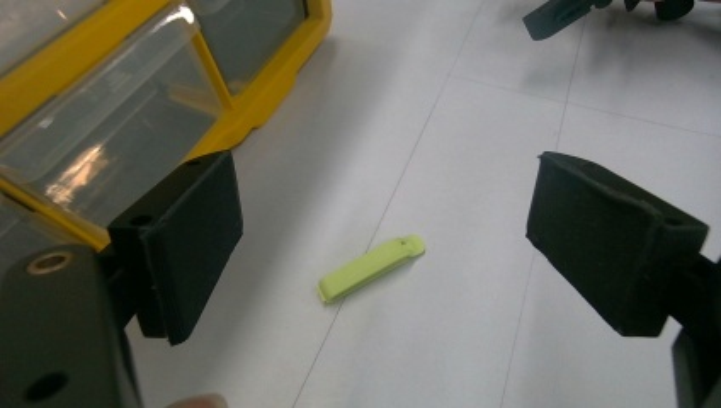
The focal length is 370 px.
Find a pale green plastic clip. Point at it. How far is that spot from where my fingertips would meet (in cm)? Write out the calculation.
Where the fingertips would meet: pixel (376, 188), depth ≈ 10.8 cm
Pale green plastic clip: pixel (393, 252), depth ≈ 21.1 cm
Ahead = object depth - fingertip depth = 21.1 - 10.8 = 10.3 cm
Right of the fingertips ≈ 1.4 cm
Down from the fingertips ≈ 3.2 cm
Distance = sqrt(ahead^2 + right^2 + down^2) = sqrt(10.3^2 + 1.4^2 + 3.2^2) = 10.9 cm
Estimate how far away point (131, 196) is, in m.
0.210
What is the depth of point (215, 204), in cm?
8.9
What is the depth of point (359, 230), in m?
0.232
